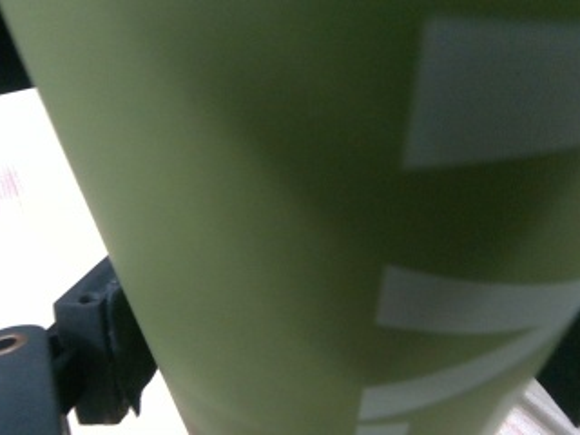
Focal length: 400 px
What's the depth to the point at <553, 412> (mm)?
About 130 millimetres
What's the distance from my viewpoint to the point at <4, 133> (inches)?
About 12.5 inches
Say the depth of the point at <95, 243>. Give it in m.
About 0.210 metres
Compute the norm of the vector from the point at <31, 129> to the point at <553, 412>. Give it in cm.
About 38.0 centimetres
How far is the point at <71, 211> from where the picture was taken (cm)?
About 23.4 centimetres
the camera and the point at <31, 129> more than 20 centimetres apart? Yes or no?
Yes
